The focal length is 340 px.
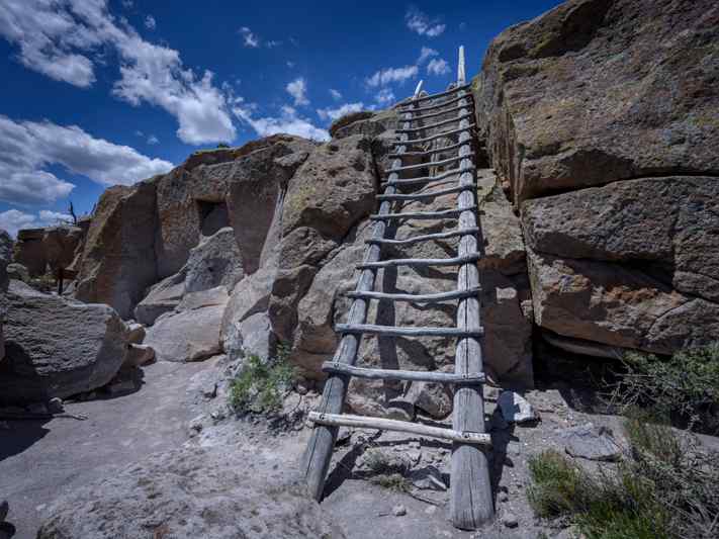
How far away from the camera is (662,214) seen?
7.49 ft

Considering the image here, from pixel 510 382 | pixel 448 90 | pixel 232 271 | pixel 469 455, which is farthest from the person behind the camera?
pixel 232 271

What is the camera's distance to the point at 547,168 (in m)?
2.72

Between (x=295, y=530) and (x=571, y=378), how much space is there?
2519 mm

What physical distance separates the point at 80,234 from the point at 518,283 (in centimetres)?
1229

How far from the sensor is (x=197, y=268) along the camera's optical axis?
22.1 feet

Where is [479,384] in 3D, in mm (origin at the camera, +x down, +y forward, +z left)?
(716, 2135, -749)

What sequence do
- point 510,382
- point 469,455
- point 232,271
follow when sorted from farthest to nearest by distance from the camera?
1. point 232,271
2. point 510,382
3. point 469,455

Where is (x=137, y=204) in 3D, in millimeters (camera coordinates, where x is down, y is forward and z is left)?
(-1391, 7454, 4768)

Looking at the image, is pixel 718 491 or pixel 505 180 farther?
pixel 505 180

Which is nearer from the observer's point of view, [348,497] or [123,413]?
[348,497]

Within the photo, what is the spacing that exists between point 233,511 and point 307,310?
2.03m

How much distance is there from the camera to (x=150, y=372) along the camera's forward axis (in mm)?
4856

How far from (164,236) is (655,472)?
8218 mm

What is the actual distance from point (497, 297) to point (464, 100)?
128 inches

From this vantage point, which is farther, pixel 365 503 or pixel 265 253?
pixel 265 253

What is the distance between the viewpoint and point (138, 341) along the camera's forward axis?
219 inches

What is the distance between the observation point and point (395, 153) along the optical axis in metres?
4.31

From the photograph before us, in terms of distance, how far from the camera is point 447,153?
4.65 meters

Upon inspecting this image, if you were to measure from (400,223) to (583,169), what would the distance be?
172 centimetres

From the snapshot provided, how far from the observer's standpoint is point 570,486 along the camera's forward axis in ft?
5.45

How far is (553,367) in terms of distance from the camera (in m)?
3.01

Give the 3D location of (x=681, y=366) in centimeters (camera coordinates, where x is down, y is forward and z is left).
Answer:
(61, 216, -204)
